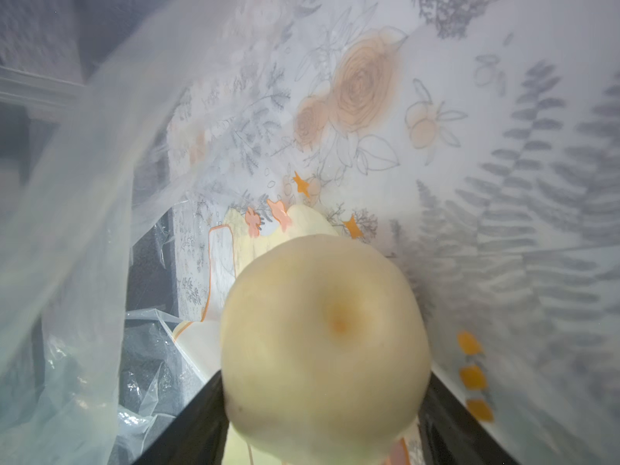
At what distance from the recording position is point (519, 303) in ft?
0.258

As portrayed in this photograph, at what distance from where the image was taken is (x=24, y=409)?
1.262ft

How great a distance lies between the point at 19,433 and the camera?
38.1 centimetres

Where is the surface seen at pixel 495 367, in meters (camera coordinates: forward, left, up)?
(0.085, -0.062, -0.042)

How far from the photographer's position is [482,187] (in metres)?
0.086

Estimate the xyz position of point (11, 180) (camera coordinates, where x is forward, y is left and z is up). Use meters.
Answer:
(0.403, 0.442, 0.072)

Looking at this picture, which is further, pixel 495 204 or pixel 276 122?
pixel 276 122

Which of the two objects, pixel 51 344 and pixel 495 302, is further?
pixel 51 344

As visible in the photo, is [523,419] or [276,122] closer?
[523,419]

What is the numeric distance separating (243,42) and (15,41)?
34.1cm

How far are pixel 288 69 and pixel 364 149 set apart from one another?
0.289 ft

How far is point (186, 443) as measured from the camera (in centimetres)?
7.2

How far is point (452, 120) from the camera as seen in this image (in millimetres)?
93

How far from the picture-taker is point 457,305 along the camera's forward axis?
9.4 cm

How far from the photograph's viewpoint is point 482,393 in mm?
88

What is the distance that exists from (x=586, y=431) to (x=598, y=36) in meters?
0.098

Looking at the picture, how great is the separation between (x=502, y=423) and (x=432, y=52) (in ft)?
0.410
